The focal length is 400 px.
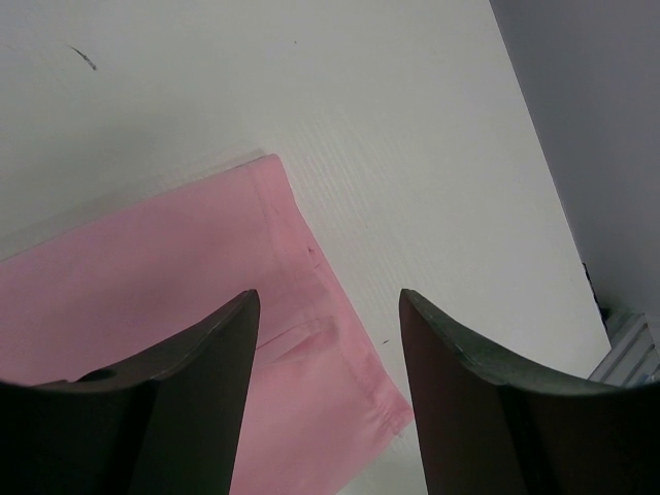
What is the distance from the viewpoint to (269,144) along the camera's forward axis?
24.1cm

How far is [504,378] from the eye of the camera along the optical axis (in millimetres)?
71

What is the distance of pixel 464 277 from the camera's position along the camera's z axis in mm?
316

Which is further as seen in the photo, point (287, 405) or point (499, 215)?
point (499, 215)

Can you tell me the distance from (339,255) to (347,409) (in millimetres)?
101

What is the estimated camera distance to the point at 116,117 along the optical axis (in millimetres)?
204

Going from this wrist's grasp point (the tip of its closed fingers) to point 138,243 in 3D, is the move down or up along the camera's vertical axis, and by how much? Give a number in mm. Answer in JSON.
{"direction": "up", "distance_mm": 22}

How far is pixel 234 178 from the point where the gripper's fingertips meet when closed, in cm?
11.3

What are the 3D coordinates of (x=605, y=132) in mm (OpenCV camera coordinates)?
(246, -108, 357)

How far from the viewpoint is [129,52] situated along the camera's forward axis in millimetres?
205

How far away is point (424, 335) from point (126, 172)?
0.17 m

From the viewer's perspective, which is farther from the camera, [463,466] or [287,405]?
[287,405]

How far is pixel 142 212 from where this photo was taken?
209mm

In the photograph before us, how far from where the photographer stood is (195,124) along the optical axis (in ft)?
0.73

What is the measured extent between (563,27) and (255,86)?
27.7cm

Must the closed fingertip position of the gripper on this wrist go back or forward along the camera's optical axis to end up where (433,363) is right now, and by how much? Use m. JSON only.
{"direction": "back", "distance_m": 0.047}

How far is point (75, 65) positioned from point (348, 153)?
0.510 feet

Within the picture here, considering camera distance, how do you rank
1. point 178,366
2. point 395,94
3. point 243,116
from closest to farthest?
point 178,366
point 243,116
point 395,94

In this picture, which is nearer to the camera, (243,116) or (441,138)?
(243,116)

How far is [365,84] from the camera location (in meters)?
0.27

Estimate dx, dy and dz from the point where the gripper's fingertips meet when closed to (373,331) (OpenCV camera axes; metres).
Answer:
(0.031, 0.037, 0.130)

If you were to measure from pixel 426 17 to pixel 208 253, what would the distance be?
23.1 cm

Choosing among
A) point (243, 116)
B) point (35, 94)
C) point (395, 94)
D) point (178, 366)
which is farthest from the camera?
point (395, 94)

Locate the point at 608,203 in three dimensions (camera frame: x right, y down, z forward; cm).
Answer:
(27.3, -4.9, 39.2)

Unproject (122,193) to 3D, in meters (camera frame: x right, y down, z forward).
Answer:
(-0.108, -0.031, 0.206)

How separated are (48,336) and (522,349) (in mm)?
345

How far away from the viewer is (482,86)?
31.9cm
